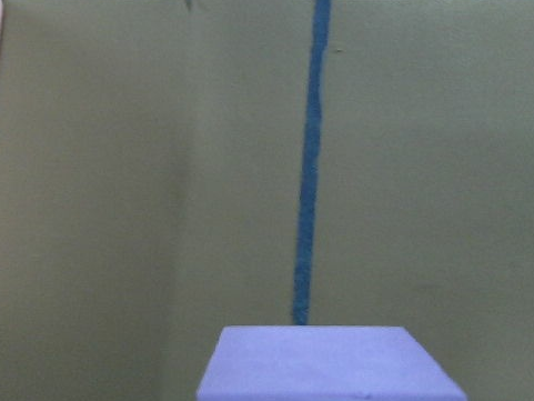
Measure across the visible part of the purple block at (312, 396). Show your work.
True size ≈ 5.2 cm
Opposite edges: (197, 396), (465, 396)
Size in pixels = 465 - 197 = 268 px
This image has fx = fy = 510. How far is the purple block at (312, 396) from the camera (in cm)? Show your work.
Depth = focal length * true size / size in pixels = 510 * 5.2 / 268 = 9.9 cm
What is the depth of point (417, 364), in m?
0.113
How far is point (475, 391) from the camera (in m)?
0.285
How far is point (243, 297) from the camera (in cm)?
30.9
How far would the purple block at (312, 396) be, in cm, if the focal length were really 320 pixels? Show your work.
Depth = focal length * true size / size in pixels = 320 * 5.2 / 268 = 6.2 cm
